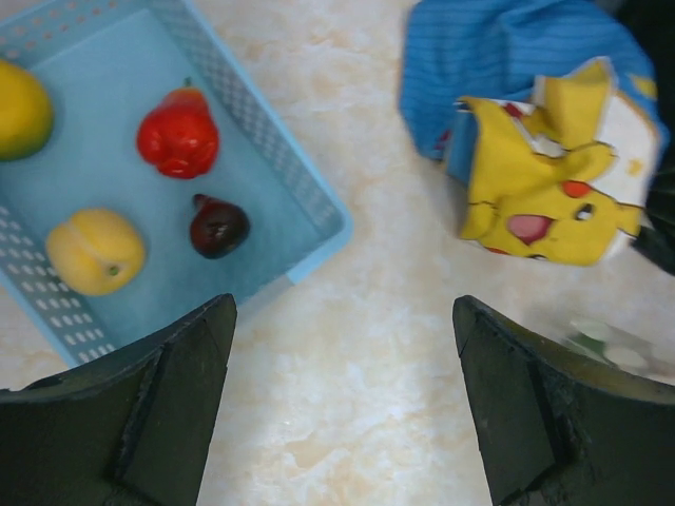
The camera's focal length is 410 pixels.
What's bigger in reality, the yellow-green fruit at (95, 250) or the dark red apple at (222, 226)?
=> yellow-green fruit
To get the dark red apple at (222, 226) onto the light blue basket at (107, 57), is the required image direction down or up?
=> up
Up or down in the image: which way must the light blue basket at (107, 57) move to reach the yellow-green fruit at (95, 250)?
=> down
